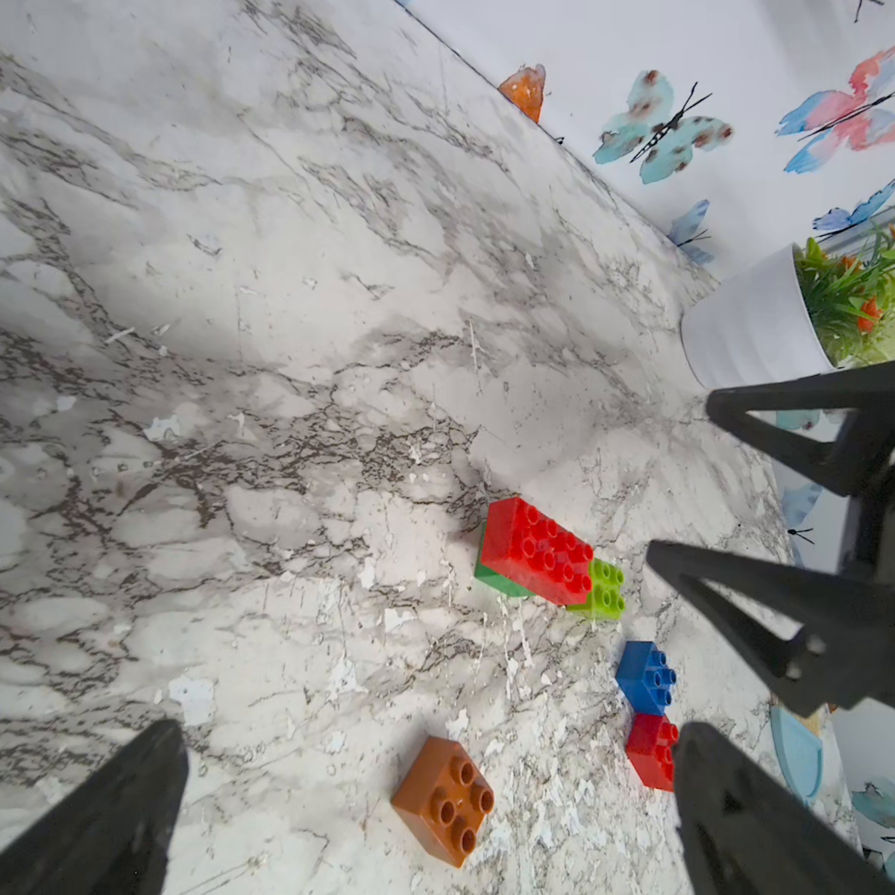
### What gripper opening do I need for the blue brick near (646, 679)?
4.1 centimetres

